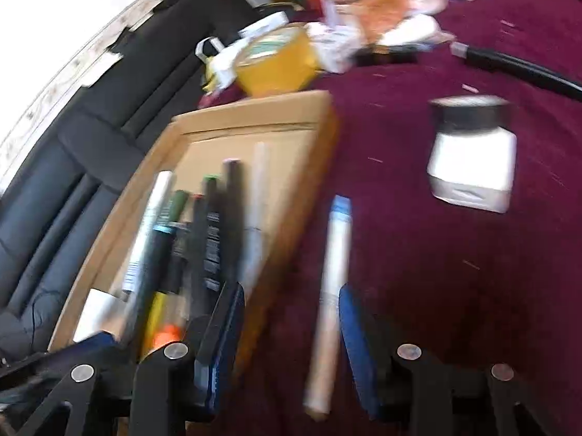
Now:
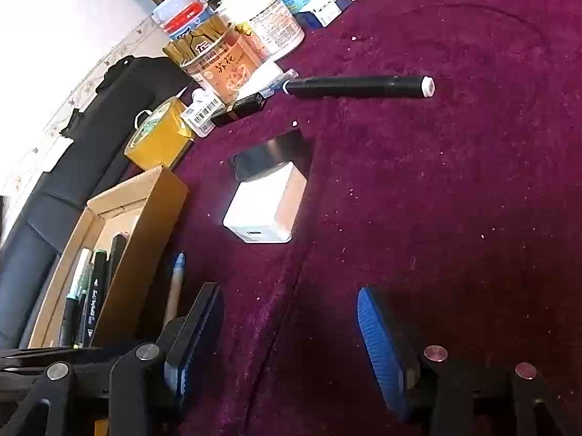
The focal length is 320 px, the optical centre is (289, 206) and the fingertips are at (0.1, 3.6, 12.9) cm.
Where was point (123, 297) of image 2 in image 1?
[288, 237]
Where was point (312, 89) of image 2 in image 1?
[492, 61]
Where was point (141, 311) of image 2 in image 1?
[293, 256]
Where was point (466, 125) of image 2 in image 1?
out of view
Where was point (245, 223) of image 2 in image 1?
[463, 181]
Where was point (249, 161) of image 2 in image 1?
[466, 114]
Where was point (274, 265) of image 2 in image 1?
[488, 233]
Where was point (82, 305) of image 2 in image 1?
[172, 242]
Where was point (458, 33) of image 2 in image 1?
out of view
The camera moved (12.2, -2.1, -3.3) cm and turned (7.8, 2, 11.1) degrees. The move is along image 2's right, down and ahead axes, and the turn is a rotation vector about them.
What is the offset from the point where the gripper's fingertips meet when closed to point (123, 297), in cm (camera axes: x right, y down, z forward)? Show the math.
Same point in image 1: (288, 237)
Lens distortion: too large to triangulate
Depth ≈ 21.8 cm
Right of the camera ≈ -12.9 cm
Down from the camera ≈ 7.1 cm
From the fingertips = (right, down, depth) − fingertips = (-12.9, 7.1, 21.8) − (0.1, 3.6, 12.9) = (-13.0, 3.5, 8.9) cm
If I closed now, would that point be between the fingertips? no
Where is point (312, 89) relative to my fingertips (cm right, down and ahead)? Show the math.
Same point in image 1: (492, 61)
Lens distortion: too large to triangulate
Depth ≈ 27.1 cm
Right of the camera ≈ 2.1 cm
Down from the camera ≈ -10.4 cm
From the fingertips = (right, down, depth) − fingertips = (2.1, -10.4, 27.1) − (0.1, 3.6, 12.9) = (2.0, -14.0, 14.2) cm
If I closed now, would that point be between the fingertips? no
